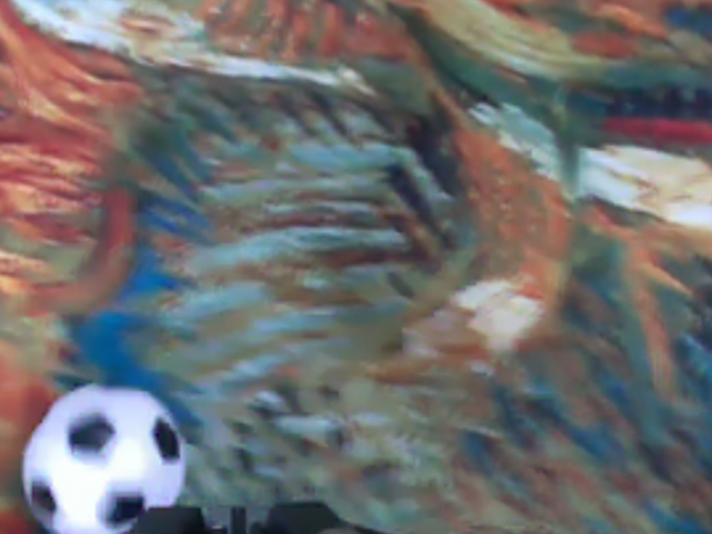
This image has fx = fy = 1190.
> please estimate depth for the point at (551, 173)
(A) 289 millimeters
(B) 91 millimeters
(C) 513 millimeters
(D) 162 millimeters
A
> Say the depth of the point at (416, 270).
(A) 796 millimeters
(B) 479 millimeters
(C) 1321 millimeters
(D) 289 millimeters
D
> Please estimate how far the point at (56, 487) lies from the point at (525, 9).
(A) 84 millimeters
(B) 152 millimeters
B
